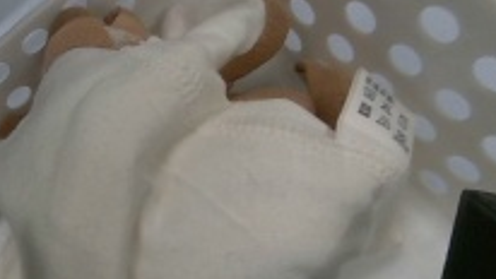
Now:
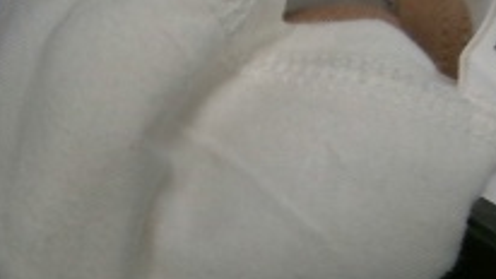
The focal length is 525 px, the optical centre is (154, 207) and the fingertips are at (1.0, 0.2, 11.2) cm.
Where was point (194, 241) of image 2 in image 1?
[164, 231]
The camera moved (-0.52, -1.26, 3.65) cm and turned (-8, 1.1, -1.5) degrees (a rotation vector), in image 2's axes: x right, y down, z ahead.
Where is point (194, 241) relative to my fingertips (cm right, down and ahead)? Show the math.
In image 1: (164, 231)
Lens distortion: small
With the camera's turn undone = (164, 231) rotated by (8, -1.1, 1.5) degrees = (154, 158)
Parallax in y = 158 − 241 = -83 px
Pixels from centre = 158 − 207 = -49 px
Depth = (focal length × move down − pixels from centre × move ahead) ÷ parallax = (525 × (-1.26) − (-49) × 3.65) ÷ (-83) = (-661.5 − (-178.85)) ÷ (-83) = -482.65 ÷ (-83) = 5.8 cm
Right of the camera = (x − centre x) × depth ÷ focal length = (194 − 154) × 5.8 ÷ 525 = 0.4 cm
Down from the camera = (y − centre y) × depth ÷ focal length = (241 − 207) × 5.8 ÷ 525 = 0.4 cm
Offset = (right, down, depth) − fingertips = (0.4, 0.4, 5.8) − (1.0, 0.2, 11.2) = (-0.6, 0.2, -5.4) cm
Between the fingers? no
